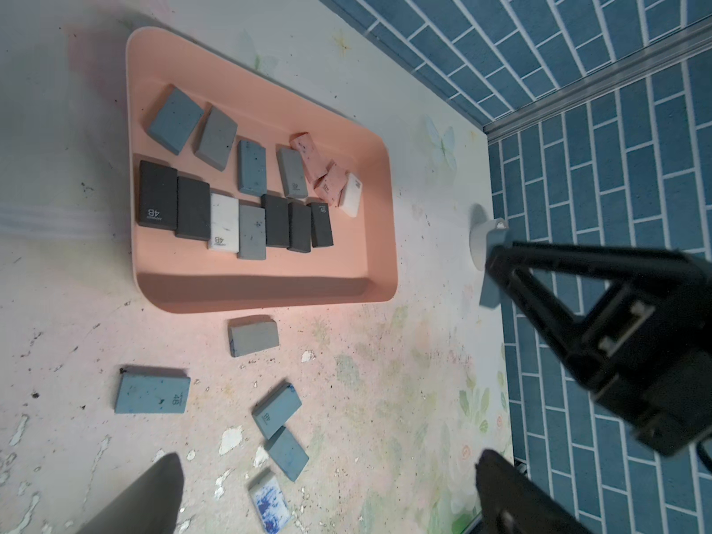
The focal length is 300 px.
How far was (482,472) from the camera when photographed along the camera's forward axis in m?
0.088

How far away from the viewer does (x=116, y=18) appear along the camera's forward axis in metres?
0.220

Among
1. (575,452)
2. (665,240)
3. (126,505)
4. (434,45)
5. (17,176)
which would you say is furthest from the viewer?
(575,452)

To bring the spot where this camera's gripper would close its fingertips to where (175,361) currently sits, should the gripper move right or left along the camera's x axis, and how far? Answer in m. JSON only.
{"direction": "left", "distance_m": 0.133}

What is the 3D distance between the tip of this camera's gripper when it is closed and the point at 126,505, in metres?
0.054

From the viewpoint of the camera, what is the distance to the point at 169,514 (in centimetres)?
7.5

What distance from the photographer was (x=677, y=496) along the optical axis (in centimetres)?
55.0

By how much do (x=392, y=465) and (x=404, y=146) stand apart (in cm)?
43.0

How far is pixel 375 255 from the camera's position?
0.383 metres

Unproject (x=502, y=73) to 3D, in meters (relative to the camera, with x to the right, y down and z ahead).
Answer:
(0.271, -0.338, 0.616)

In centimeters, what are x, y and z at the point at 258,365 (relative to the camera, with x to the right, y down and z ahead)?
(-9.2, 8.6, 26.7)

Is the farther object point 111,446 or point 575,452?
point 575,452

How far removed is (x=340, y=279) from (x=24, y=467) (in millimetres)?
282

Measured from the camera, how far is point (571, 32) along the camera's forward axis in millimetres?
547

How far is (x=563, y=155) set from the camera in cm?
70.0

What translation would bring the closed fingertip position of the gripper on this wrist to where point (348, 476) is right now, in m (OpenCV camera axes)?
(-0.001, 0.168, 0.237)

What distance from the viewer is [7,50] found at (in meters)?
0.175

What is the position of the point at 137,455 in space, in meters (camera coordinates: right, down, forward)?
(-0.156, 0.125, 0.192)

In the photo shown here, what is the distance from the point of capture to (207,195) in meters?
0.240

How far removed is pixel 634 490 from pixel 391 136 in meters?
0.746

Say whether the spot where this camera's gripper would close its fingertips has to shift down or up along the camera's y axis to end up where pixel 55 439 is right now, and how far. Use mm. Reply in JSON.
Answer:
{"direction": "down", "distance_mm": 44}

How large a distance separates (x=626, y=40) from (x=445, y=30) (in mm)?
331

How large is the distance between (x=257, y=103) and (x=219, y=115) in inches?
1.59

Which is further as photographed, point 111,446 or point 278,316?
point 278,316

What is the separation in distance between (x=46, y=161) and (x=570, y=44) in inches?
29.25

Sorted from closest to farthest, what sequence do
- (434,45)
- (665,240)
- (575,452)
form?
(434,45), (665,240), (575,452)

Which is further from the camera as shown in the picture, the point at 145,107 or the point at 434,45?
the point at 434,45
